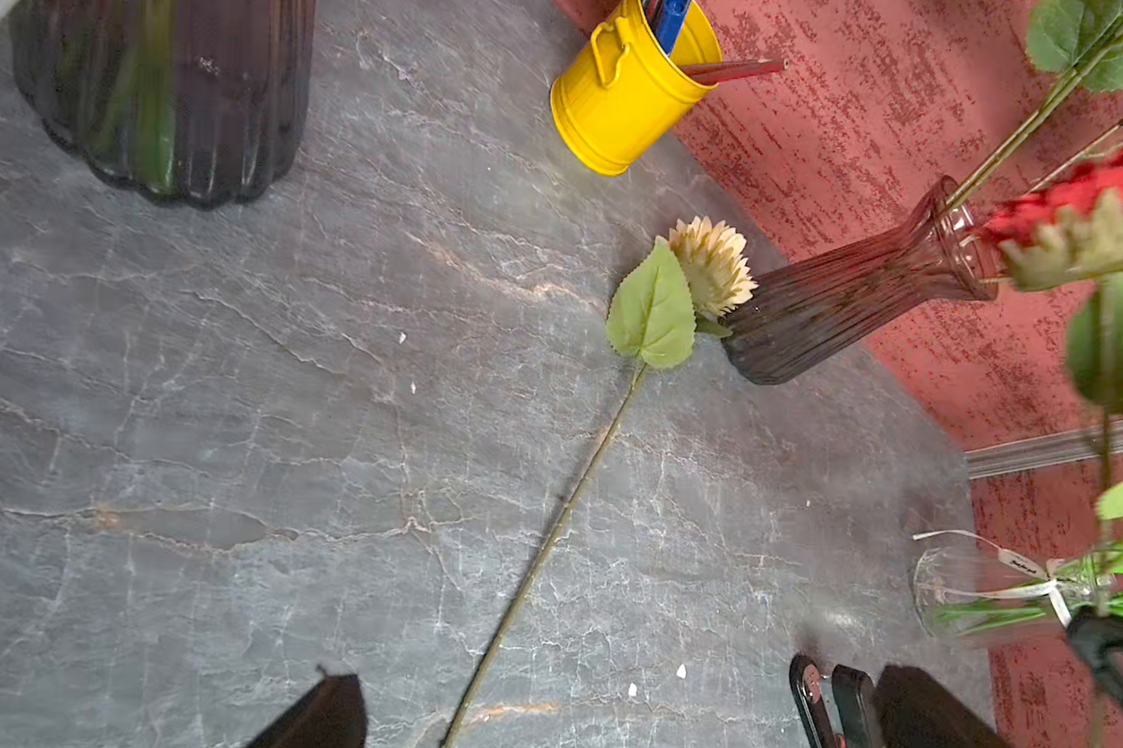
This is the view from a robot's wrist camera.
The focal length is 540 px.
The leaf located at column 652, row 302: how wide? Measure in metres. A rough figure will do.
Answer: 0.06 m
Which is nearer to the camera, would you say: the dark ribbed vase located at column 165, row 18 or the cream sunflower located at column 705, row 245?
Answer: the dark ribbed vase
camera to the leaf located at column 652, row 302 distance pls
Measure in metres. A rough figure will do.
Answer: 0.43 m
